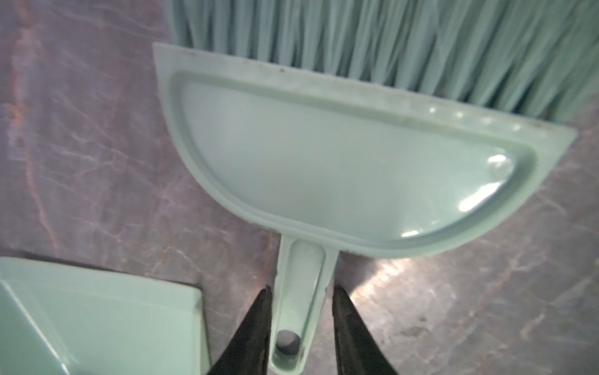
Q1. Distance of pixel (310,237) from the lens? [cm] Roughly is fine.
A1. 8 centimeters

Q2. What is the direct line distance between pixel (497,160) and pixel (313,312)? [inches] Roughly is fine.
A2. 4 inches

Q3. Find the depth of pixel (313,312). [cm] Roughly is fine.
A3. 10 centimeters

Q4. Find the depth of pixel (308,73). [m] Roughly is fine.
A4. 0.06 meters

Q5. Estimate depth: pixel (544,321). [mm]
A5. 82 millimeters

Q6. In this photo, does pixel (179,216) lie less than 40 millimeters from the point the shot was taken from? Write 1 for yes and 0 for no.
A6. 0

